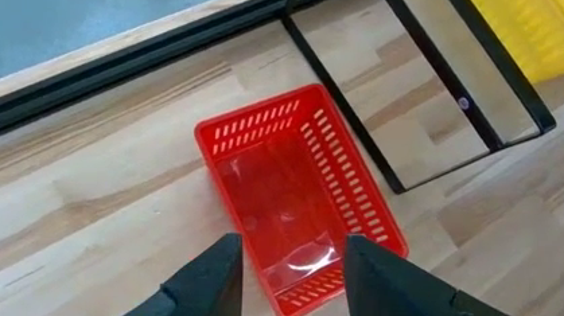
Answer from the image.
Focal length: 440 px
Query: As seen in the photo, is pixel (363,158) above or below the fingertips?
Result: above
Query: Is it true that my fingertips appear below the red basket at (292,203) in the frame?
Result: yes
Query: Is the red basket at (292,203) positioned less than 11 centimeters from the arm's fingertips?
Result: no
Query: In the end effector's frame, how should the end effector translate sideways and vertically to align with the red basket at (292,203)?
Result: right: 1.6 centimeters, down: 9.2 centimeters
